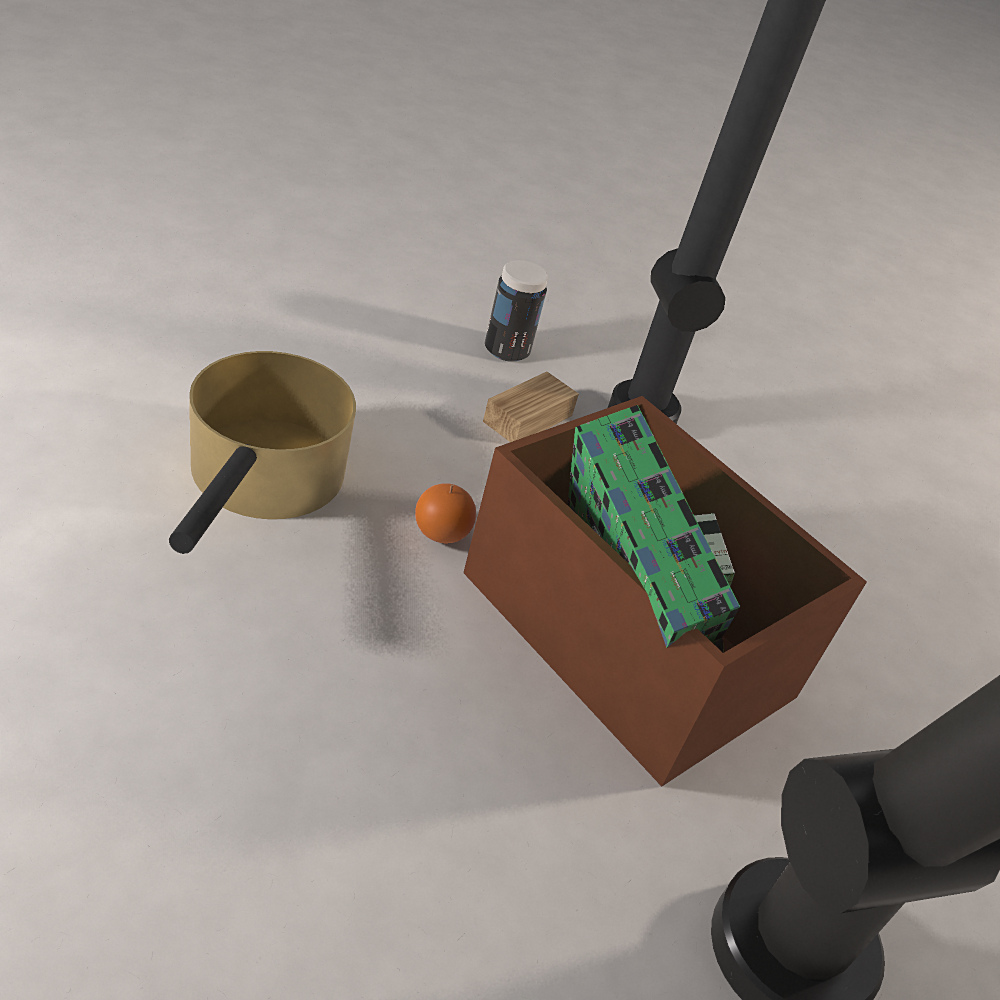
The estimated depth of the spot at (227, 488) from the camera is 1.004 m.
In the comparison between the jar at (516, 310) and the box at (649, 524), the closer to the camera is the box.
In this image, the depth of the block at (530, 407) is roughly 1.314 m.
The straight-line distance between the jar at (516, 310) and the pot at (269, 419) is 0.349 m.
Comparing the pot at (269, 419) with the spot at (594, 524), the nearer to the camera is the spot at (594, 524).
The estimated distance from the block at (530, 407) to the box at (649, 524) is 0.428 m.
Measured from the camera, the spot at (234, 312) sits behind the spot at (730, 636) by 0.272 m.
